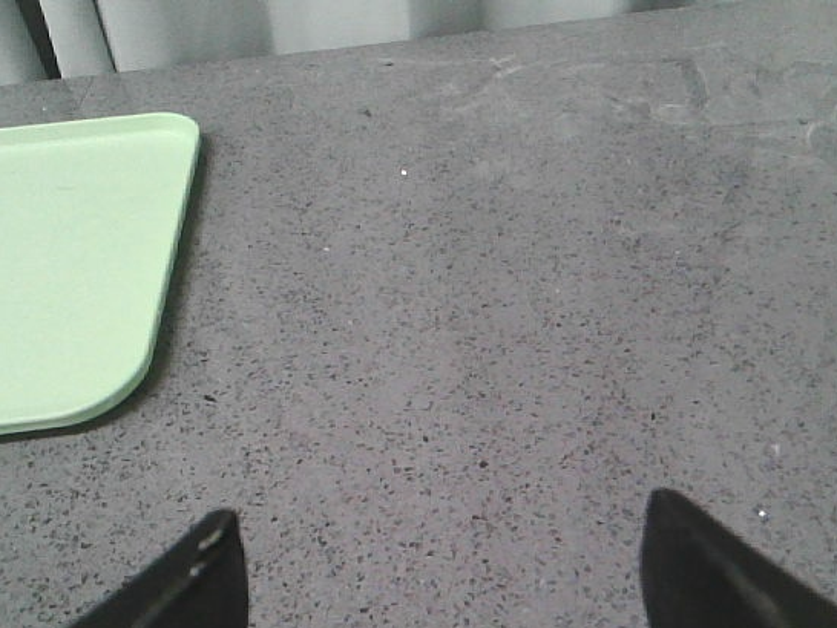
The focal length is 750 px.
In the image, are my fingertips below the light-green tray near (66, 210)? yes
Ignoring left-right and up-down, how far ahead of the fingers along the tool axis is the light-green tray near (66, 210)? ~0.341 m
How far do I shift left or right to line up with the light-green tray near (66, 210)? left: 0.219 m
